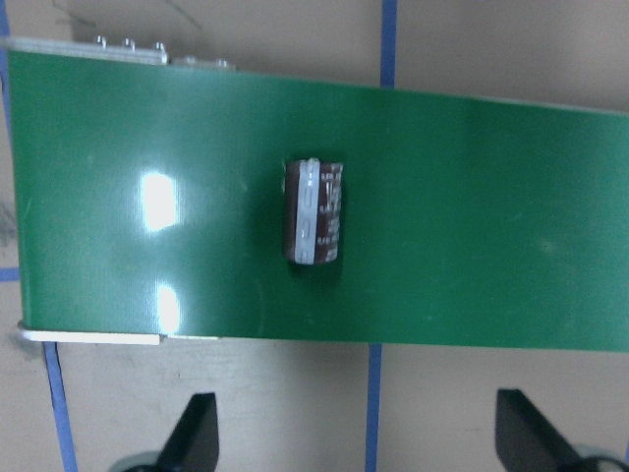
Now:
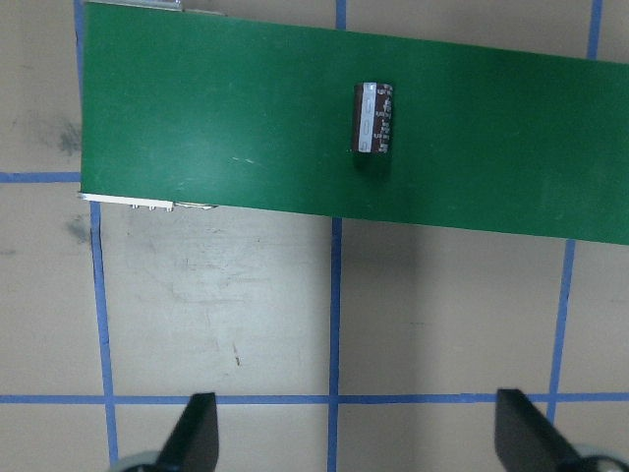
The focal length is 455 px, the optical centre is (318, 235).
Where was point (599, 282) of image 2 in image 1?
out of view
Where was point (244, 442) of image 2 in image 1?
out of view
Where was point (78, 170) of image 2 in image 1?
[15, 267]
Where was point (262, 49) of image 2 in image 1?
[292, 117]
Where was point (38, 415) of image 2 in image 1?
out of view
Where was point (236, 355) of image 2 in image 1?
out of view
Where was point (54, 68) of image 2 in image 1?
out of view
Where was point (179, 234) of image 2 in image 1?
[167, 342]
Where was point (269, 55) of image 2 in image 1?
[302, 125]
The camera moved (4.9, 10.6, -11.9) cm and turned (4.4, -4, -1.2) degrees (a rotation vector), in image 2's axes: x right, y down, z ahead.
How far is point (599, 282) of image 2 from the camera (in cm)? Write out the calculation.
Match in image 1: out of view, so can't triangulate
Depth ≈ 48.2 cm
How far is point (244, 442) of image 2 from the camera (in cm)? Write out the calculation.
Match in image 1: out of view, so can't triangulate
Depth ≈ 50.4 cm
